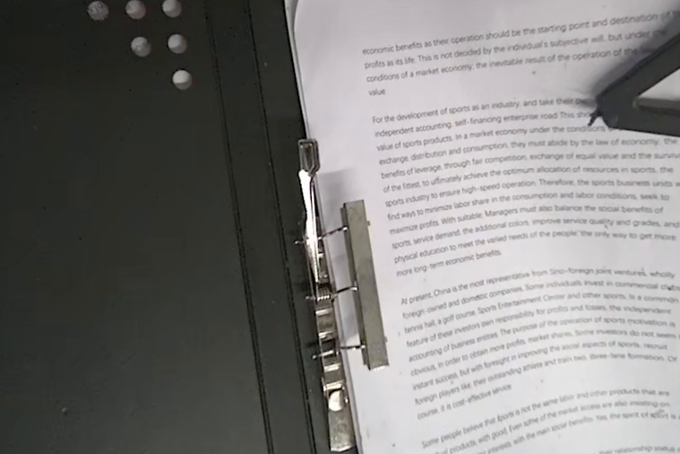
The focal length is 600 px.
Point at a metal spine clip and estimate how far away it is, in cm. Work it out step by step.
Location: (338, 399)
Endpoints: (308, 297), (376, 287)
Apparent span = sqrt((376 - 308)**2 + (297 - 287)**2) = 69 px
Actual span ~ 3.2 cm
Distance from the camera = focal length * actual span / apparent span = 600 * 3.2 / 69 = 27.8 cm
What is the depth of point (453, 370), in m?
0.296
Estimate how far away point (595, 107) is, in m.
0.327
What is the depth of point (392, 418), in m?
0.283
